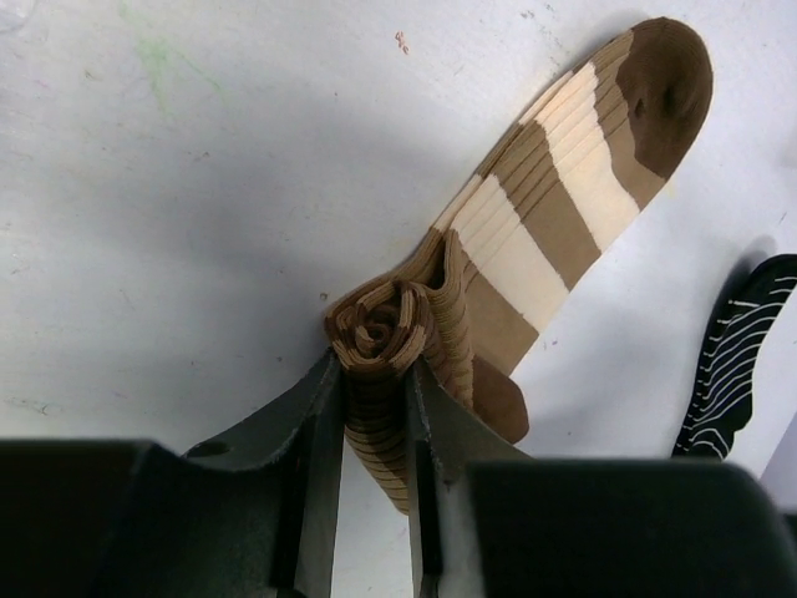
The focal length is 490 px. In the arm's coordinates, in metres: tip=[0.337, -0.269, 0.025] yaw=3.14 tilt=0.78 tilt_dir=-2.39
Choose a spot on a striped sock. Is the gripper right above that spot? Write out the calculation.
Striped sock: at (548, 212)
Spot straight below the gripper: (377, 360)
Gap right in the image ≈ 0.078 m
Gap up in the image ≈ 0.036 m
Image right, in the arm's axes = (cos(yaw), sin(yaw)) = (cos(3.14), sin(3.14)) = (-1.000, 0.002)
Image up, in the arm's axes = (-sin(yaw), cos(yaw)) = (-0.002, -1.000)
Move = gap right * image right + gap up * image up = 0.078 * (-1.000, 0.002) + 0.036 * (-0.002, -1.000) = (-0.078, -0.036) m
New position = tip + move = (0.337, -0.269) + (-0.078, -0.036) = (0.259, -0.305) m
Distance to move = sqrt((-0.078)^2 + (-0.036)^2) = 0.086 m
Lined up (within 0.02 m)? 0.086 >= 0.02, so no
